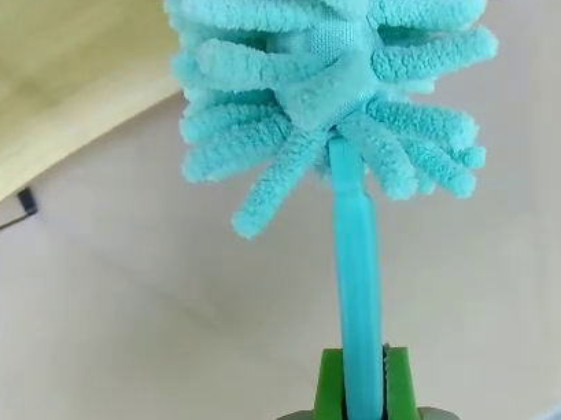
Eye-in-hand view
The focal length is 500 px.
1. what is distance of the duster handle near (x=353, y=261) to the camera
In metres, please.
approx. 0.109 metres
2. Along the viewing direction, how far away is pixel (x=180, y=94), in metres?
approx. 0.348 metres
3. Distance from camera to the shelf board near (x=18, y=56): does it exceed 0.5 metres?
no
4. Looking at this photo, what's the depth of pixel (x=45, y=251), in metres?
approx. 0.363 metres
